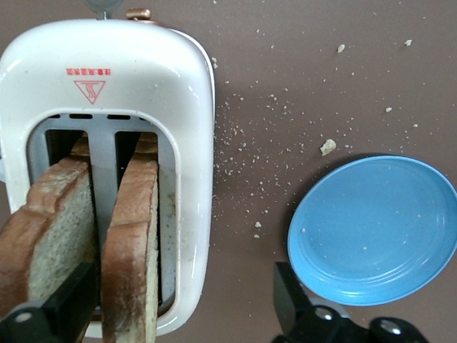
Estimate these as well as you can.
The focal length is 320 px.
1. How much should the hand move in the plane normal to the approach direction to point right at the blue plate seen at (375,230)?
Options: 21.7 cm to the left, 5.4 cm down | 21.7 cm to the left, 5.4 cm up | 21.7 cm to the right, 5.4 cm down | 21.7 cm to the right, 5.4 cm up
21.7 cm to the right, 5.4 cm down
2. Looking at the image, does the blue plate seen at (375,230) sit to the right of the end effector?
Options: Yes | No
Yes
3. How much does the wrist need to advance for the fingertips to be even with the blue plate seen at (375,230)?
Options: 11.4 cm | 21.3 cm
21.3 cm
